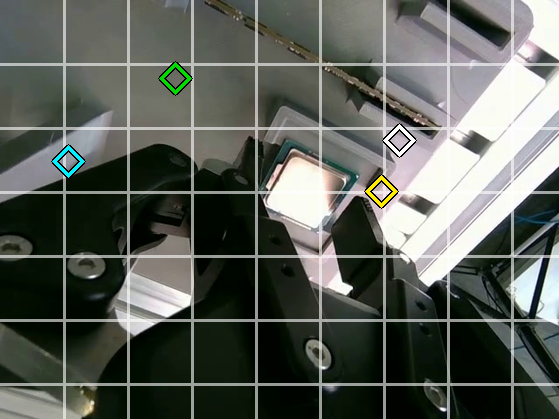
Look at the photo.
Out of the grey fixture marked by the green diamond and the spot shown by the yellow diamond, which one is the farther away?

the spot shown by the yellow diamond

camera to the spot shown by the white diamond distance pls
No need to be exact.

around 6 inches

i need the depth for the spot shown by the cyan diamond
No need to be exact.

around 6 inches

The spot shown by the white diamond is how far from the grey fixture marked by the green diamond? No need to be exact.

around 4 inches

